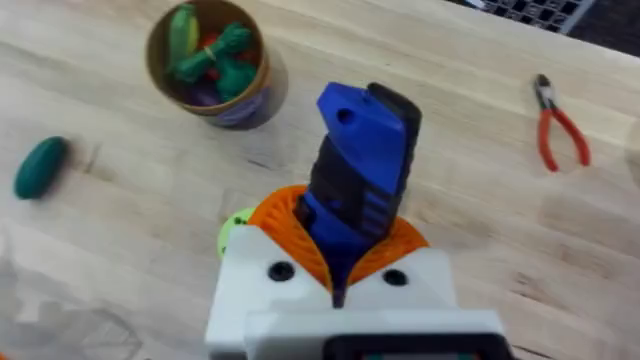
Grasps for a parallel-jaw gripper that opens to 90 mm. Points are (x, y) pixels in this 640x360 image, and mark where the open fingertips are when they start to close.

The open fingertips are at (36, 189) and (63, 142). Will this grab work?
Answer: No

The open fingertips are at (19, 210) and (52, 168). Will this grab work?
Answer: No

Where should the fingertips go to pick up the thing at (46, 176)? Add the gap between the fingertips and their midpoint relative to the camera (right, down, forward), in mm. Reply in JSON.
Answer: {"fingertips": [[39, 140], [72, 174]], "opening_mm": 69, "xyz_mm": [-358, -23, 487]}

